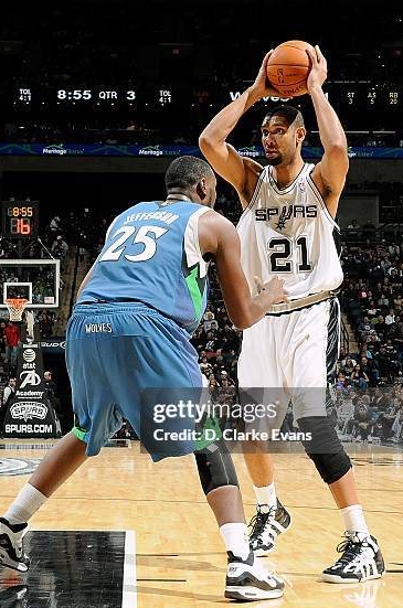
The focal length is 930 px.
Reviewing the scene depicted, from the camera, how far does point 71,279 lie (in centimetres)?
2536

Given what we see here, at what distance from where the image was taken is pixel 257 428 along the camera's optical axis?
14.8 ft

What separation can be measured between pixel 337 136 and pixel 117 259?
1362 millimetres

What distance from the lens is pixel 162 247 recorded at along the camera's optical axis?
3510 millimetres

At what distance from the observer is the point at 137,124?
2798cm

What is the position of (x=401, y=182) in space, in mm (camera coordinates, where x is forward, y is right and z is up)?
(29559, 6356, 3863)

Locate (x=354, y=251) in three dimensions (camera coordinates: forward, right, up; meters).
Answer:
(25.81, 4.27, 1.47)

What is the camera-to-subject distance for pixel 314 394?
4269mm

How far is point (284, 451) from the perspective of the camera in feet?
47.5

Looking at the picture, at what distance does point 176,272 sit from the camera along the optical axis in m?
3.50

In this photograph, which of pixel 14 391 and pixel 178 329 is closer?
pixel 178 329

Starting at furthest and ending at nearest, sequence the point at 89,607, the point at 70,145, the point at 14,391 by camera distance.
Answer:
1. the point at 70,145
2. the point at 14,391
3. the point at 89,607

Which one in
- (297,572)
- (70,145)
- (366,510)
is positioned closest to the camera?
(297,572)

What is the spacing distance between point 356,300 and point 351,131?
22.8 ft

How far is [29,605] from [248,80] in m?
27.3

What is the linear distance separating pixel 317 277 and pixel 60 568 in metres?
1.78

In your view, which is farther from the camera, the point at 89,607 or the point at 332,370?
the point at 332,370

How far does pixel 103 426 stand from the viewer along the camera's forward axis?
3487 mm

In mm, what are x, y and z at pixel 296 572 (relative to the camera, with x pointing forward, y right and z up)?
(4108, 421, -1189)

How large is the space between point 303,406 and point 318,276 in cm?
63

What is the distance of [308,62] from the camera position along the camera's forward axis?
14.8 feet

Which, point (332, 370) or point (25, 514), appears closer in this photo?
point (25, 514)

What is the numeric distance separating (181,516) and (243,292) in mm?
3128
